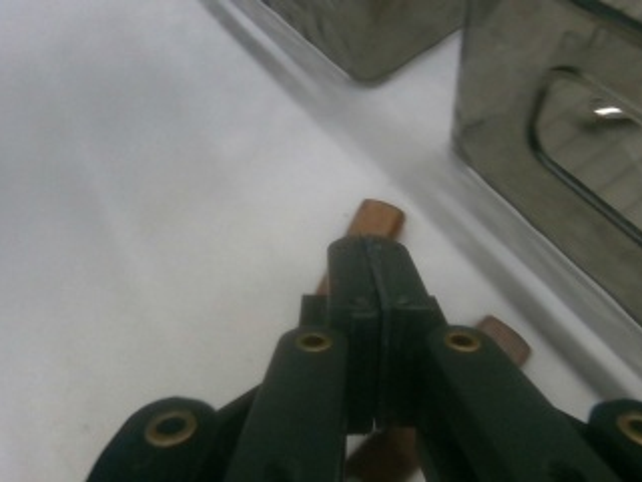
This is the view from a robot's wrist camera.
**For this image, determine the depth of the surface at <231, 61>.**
about 21.0 cm

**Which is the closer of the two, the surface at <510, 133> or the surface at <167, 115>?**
the surface at <510, 133>

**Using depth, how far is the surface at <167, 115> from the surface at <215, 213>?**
about 6.3 cm

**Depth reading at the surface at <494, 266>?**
about 14.1 cm

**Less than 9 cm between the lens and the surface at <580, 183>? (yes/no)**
no

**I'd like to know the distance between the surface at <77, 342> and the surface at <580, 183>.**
about 16.8 cm

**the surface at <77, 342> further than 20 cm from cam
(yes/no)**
no

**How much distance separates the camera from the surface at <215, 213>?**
about 17.0 cm

